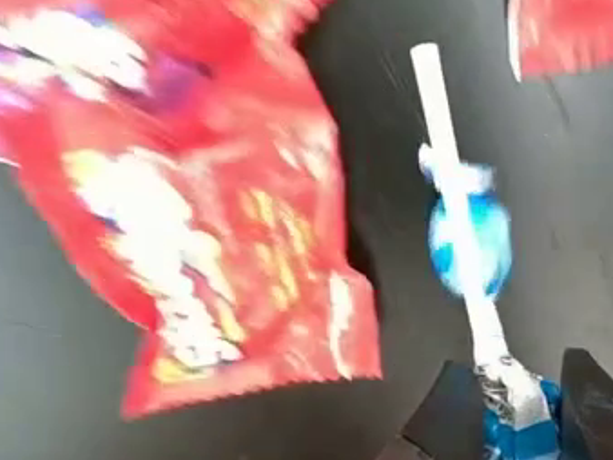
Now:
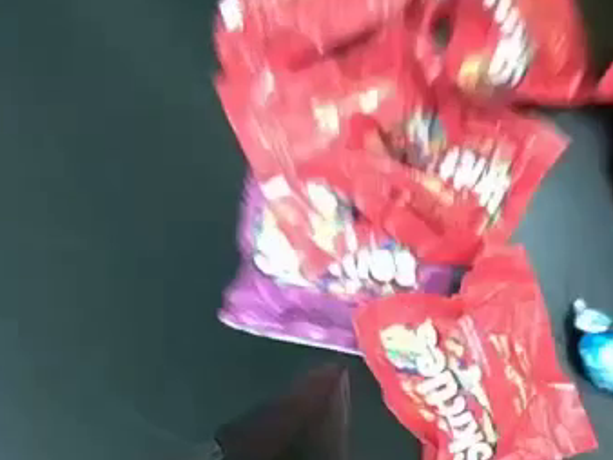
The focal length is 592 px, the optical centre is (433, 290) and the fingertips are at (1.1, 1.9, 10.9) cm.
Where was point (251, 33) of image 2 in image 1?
out of view
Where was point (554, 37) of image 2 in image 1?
out of view
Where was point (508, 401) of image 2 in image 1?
[263, 291]
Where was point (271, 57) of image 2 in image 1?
out of view
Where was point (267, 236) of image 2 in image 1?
out of view
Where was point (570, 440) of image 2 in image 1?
[355, 358]
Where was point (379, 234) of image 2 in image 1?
out of view
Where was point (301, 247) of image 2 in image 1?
out of view
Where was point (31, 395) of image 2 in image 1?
out of view
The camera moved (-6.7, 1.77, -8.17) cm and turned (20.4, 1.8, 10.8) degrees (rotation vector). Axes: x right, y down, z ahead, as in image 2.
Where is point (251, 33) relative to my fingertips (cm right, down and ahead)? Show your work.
Match in image 1: out of view, so can't triangulate
Estimated depth ≈ 20.2 cm
Right of the camera ≈ -6.3 cm
Down from the camera ≈ -8.9 cm
Offset = (right, down, depth) - fingertips = (-6.3, -8.9, 20.2) - (1.1, 1.9, 10.9) = (-7.4, -10.8, 9.3) cm
Would the fingertips close on that exact spot? no
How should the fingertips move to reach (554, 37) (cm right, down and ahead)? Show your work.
Match in image 1: out of view, so can't triangulate
Estimated depth ≈ 20.5 cm
Right of the camera = (x - centre x) · depth / focal length = (554 - 433) · 20.5 / 592 = 4.2 cm
Down from the camera = (y - centre y) · depth / focal length = (37 - 290) · 20.5 / 592 = -8.8 cm
Offset = (right, down, depth) - fingertips = (4.2, -8.8, 20.5) - (1.1, 1.9, 10.9) = (3.1, -10.7, 9.6) cm
Would the fingertips close on that exact spot? no
